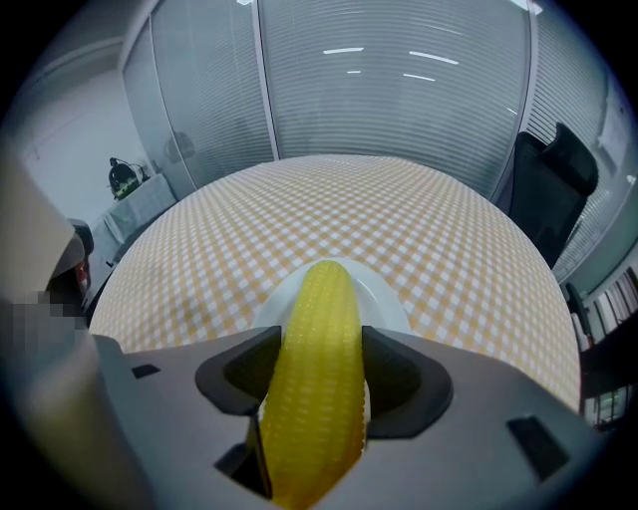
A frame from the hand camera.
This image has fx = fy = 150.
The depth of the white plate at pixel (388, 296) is 12.3 centimeters.
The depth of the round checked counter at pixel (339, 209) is 24.1 centimeters.
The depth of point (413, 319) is 11.7 centimeters.
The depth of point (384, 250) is 17.5 centimeters.
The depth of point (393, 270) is 15.4 centimeters.
